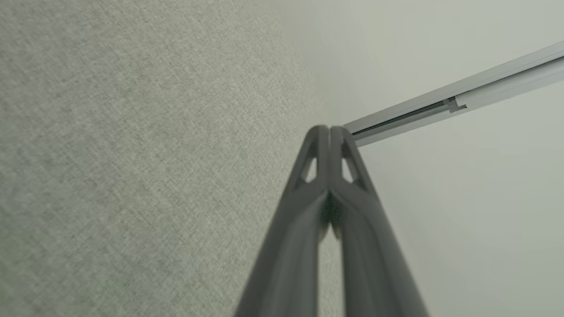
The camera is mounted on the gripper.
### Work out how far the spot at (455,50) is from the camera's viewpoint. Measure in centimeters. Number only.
60.8

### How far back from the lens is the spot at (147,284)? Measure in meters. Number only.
0.168

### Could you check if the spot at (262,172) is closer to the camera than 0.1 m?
no

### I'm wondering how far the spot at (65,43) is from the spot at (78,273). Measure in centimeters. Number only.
9.9

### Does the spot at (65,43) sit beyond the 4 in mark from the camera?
yes

